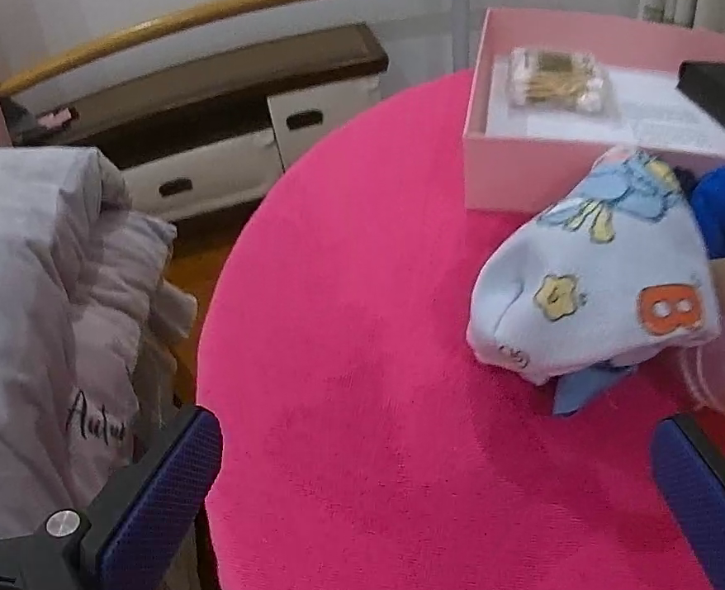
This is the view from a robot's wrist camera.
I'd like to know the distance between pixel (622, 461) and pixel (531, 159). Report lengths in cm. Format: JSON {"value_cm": 18.8}
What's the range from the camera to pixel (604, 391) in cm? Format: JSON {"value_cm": 22.9}
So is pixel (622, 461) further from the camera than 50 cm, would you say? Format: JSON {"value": false}
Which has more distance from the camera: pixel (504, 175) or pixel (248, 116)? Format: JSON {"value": "pixel (248, 116)"}
